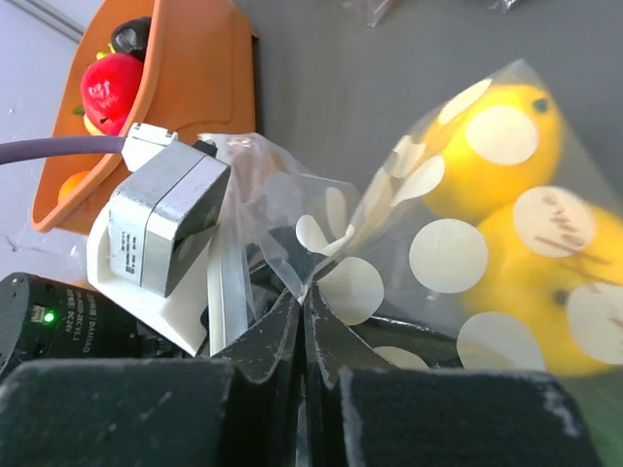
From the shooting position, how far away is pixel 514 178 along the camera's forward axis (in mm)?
164

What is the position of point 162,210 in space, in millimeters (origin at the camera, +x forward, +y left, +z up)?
(119, 47, 8)

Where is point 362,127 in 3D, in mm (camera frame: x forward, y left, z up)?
(379, -51, 108)

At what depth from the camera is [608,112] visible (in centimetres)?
24.2

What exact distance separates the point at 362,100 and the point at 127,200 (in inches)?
12.62

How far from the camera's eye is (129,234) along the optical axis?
0.125 m

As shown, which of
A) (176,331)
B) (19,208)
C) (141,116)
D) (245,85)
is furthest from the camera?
(19,208)

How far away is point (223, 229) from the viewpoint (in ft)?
0.506

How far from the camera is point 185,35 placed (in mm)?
401

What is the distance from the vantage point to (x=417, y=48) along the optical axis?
0.363m

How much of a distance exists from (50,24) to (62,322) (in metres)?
0.895

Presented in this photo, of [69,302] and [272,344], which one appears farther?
[69,302]

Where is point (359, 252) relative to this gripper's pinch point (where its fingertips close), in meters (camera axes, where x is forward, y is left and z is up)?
(0.023, -0.025, 0.013)

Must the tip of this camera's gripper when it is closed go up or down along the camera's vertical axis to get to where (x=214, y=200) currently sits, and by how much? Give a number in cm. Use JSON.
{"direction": "up", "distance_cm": 3.3}

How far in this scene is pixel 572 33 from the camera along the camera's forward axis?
0.271 metres

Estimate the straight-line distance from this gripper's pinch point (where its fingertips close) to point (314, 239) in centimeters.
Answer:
2.9

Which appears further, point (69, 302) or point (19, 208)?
point (19, 208)

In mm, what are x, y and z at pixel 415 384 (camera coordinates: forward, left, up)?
(32, -9, -13)

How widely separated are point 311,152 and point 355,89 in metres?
0.080

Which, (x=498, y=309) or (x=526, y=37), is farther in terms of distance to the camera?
(x=526, y=37)

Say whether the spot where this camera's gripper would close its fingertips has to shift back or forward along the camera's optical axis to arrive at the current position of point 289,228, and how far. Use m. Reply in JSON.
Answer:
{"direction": "forward", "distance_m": 0.020}

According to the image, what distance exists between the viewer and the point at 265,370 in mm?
69

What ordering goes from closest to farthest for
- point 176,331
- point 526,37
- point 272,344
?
point 272,344, point 176,331, point 526,37

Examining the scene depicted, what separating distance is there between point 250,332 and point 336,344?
2.2 centimetres

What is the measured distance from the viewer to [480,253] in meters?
0.162

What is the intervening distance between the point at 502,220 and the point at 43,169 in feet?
1.829

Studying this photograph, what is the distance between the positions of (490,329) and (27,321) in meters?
0.185
